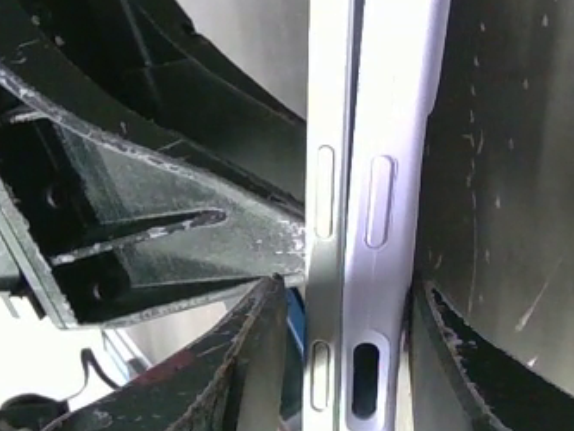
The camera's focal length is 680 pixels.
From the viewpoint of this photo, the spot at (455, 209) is 17.5 centimetres away.
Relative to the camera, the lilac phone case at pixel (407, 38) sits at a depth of 12.0 centimetres.
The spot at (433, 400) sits 9.0 centimetres from the camera.
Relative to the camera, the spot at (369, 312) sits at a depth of 13.8 centimetres.
